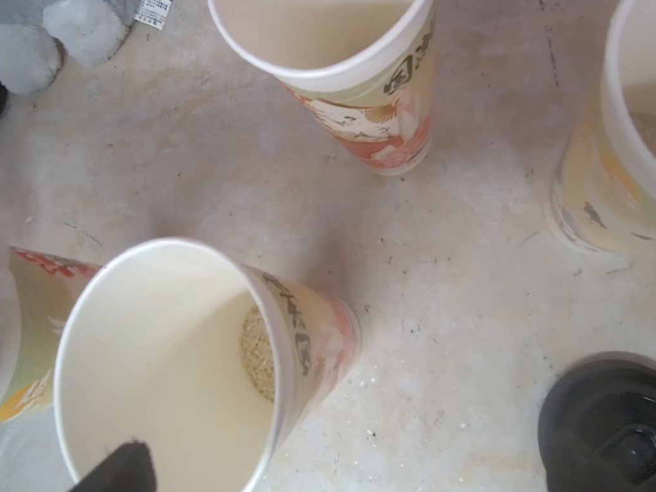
(1) Which direction and how far sideways to align the fingertips with the open cup at (166, 379)?
[1] left by 8.2 centimetres
[2] right by 8.2 centimetres
Solution: 1
(2) If the gripper moves 4 centimetres in the direction it points, is it still short of the open cup at (166, 379), or not?
[1] No
[2] Yes
Solution: 2
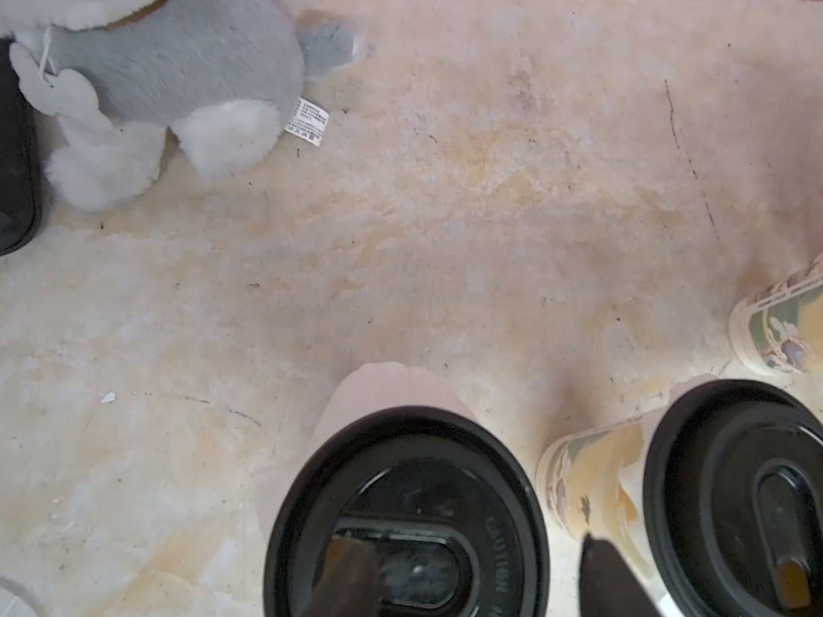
(3) Which direction and how far sideways to align the fingertips with the lidded cup at (448, 459)?
Solution: left by 0.8 centimetres
(4) If the gripper moves 7.2 centimetres in the direction it points, is it still short of the lidded cup at (448, 459), or not?
[1] Yes
[2] No
Solution: 2
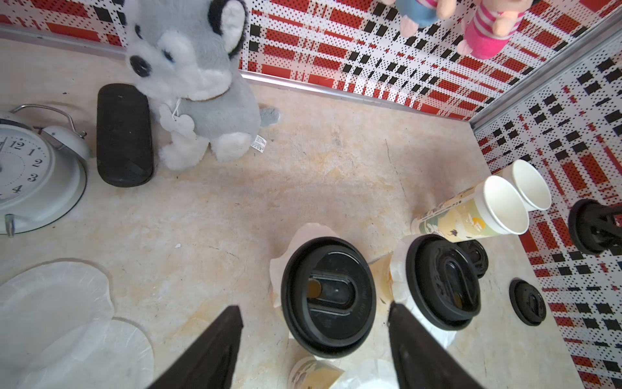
(5) Which direction and how far sideways to align the fingertips with the lidded cup at (328, 292)?
Solution: right by 1.2 centimetres
(6) If the gripper moves 3.3 centimetres in the direction it points, is it still short of the lidded cup at (328, 292), or not?
[1] Yes
[2] No
Solution: 1
